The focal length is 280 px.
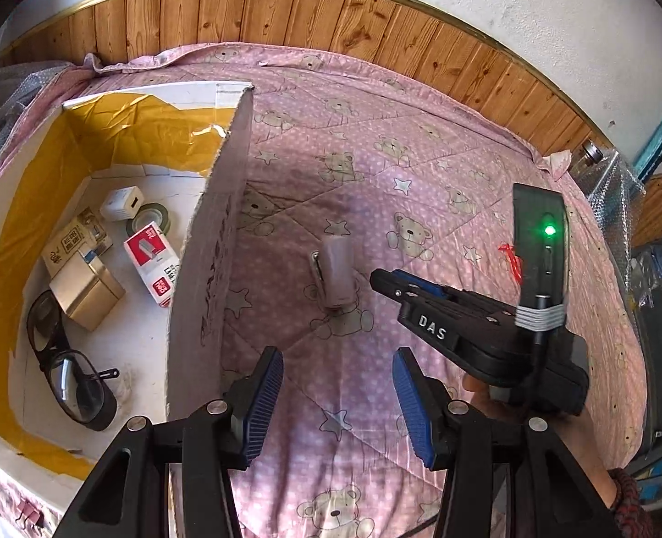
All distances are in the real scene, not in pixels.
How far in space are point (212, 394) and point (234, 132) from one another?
0.174m

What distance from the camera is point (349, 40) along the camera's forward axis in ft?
1.377

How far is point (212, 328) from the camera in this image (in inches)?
6.58

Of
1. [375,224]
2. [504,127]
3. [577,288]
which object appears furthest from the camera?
[504,127]

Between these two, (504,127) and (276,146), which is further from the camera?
(504,127)

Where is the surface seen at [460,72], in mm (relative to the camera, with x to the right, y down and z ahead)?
(275, -431, 453)

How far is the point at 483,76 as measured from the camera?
449 millimetres

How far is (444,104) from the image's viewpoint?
0.517 meters

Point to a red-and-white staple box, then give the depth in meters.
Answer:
(153, 258), 0.208 meters

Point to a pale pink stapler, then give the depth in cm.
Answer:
(335, 275), 23.6 cm

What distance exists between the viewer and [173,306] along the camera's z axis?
9.5 centimetres

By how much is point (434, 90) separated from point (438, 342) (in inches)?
23.08

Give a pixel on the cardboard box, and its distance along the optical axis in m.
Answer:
(208, 263), 0.148 m

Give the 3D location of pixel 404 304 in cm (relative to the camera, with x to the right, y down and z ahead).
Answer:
(4.2, 2.0, 15.6)

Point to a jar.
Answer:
[585, 157]

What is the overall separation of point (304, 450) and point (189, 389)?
123mm

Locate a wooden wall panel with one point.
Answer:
(291, 20)

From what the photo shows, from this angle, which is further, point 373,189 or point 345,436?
point 373,189

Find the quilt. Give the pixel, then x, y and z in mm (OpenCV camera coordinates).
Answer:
[383,176], at (69, -123, 355)

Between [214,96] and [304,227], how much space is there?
0.161 meters

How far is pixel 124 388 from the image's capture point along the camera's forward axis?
16.8 centimetres

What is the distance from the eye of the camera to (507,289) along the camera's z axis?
0.320 m

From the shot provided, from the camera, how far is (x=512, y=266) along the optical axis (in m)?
0.340
